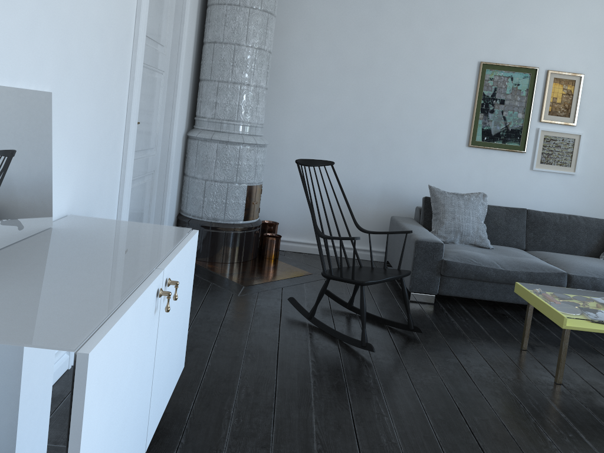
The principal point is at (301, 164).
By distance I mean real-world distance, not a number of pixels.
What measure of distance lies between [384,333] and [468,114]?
101 inches

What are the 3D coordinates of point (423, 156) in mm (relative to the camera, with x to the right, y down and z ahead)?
(1168, -77, 5006)

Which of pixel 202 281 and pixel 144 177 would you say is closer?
pixel 144 177

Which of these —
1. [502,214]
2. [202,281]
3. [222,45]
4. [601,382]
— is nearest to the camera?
[601,382]

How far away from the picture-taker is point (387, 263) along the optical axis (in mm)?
4944

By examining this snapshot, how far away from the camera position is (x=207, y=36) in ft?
14.4

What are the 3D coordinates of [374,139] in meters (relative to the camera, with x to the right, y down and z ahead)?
(0.70, -0.24, 4.98)

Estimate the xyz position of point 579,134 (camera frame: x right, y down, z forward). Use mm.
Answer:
(2666, -286, 4989)

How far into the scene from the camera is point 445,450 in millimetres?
2092

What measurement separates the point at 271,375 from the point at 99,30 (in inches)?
71.3

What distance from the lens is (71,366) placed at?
103cm

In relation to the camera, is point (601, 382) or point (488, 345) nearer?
point (601, 382)

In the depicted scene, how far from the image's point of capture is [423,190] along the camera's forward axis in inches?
198

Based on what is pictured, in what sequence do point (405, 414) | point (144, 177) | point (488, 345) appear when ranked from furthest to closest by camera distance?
1. point (144, 177)
2. point (488, 345)
3. point (405, 414)

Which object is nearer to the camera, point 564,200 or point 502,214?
point 502,214

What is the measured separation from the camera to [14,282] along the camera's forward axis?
781 centimetres

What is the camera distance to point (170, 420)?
2.07 m

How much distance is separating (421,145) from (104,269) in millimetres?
5856

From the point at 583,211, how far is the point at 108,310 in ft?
21.9

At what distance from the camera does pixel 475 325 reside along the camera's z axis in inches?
141

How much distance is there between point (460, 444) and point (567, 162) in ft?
12.0

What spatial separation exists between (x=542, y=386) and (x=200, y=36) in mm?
3668

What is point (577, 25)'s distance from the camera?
4931mm
